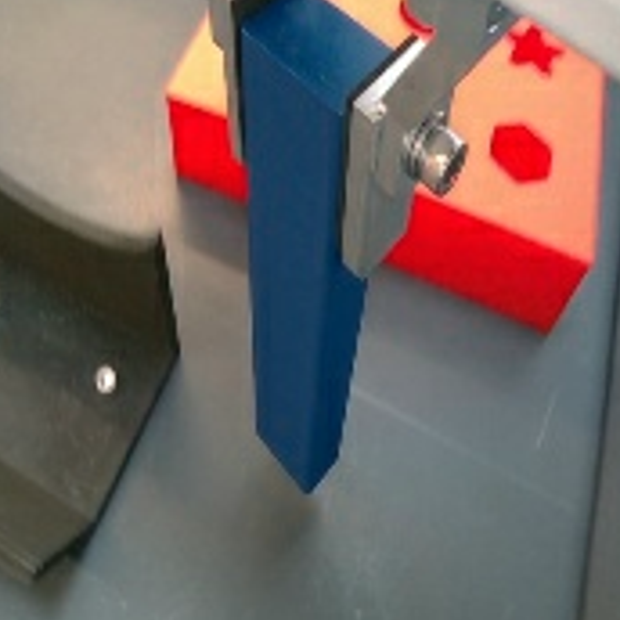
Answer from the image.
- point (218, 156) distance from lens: 12.5 in
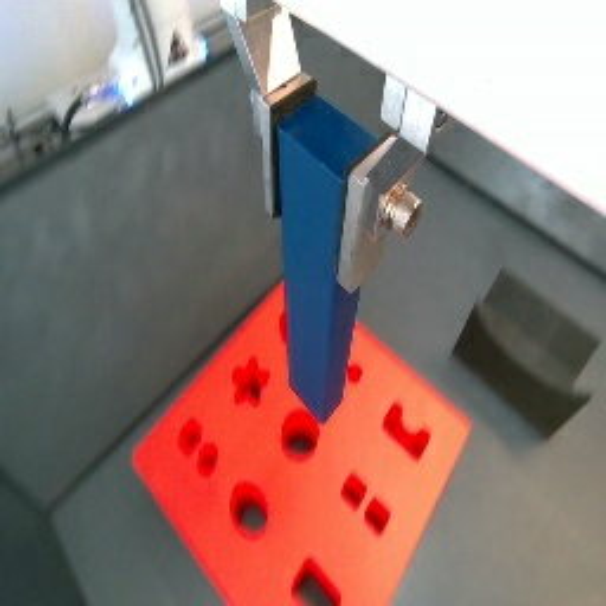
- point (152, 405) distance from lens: 16.4 in
